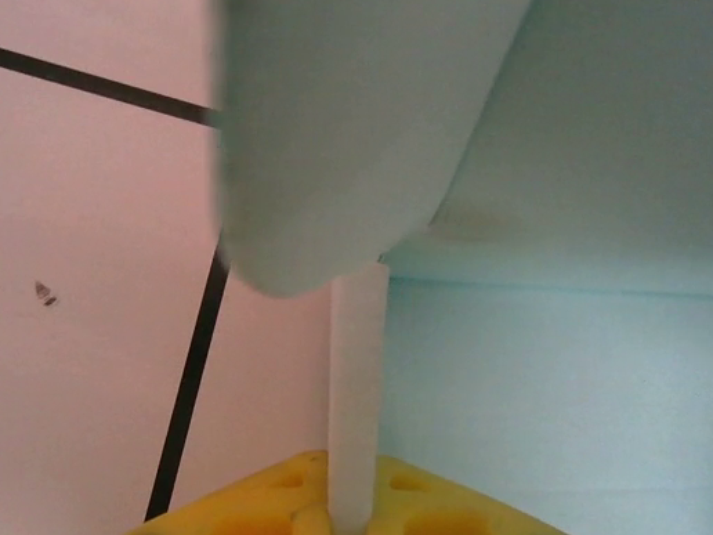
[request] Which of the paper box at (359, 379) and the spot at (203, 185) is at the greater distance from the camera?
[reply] the spot at (203, 185)
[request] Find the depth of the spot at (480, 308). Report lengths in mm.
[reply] 122 millimeters
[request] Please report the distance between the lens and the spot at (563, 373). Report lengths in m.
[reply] 0.125 meters
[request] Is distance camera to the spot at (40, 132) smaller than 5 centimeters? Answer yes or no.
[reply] no
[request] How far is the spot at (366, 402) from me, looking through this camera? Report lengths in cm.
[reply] 7.2 centimeters
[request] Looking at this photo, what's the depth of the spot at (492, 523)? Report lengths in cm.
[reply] 6.9 centimeters
